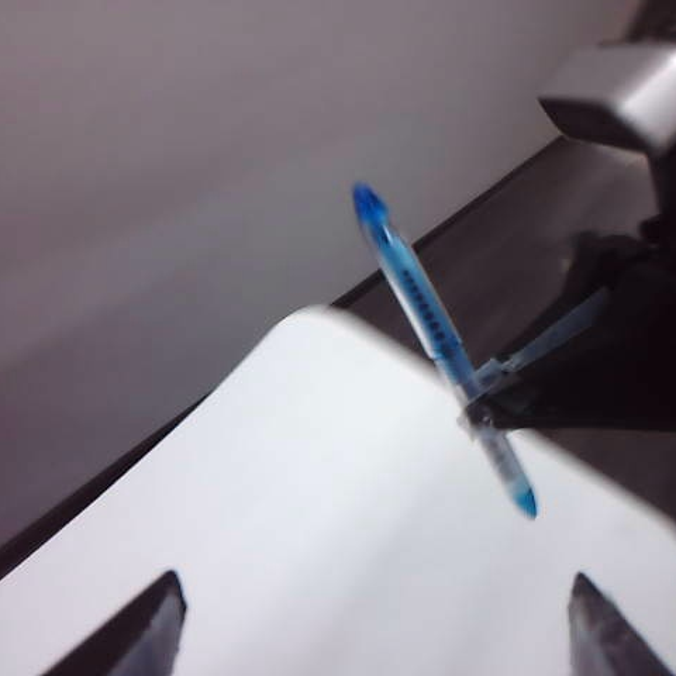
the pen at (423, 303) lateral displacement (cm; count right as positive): 0.4
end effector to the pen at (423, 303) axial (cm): 12.0
